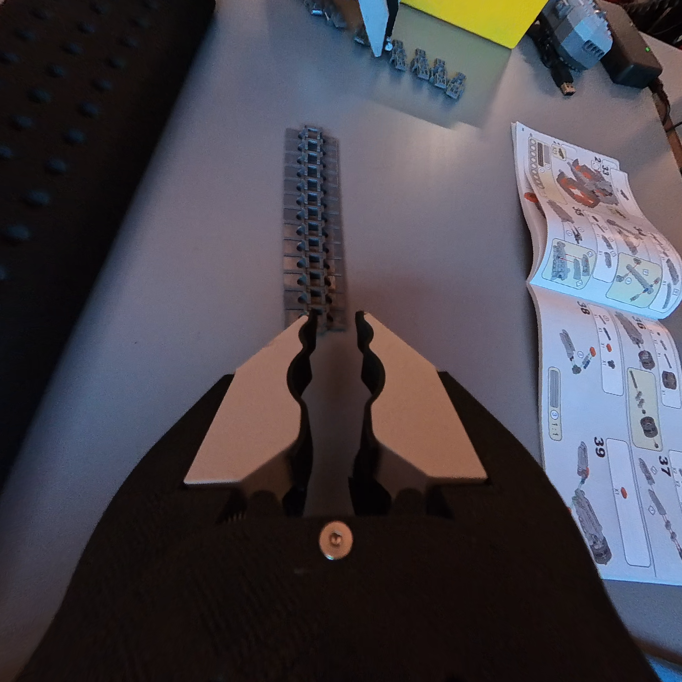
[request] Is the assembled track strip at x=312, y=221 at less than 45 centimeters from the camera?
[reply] yes
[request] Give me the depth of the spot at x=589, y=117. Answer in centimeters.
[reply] It's 31.9 centimeters away.
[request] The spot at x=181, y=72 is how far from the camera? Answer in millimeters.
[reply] I'd estimate 201 millimeters.
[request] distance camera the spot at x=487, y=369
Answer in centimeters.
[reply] Looks like 18.9 centimeters.
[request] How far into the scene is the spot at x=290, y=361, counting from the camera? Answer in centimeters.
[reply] 9.9 centimeters.
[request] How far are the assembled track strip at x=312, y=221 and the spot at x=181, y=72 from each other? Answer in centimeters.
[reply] About 14.5 centimeters apart.
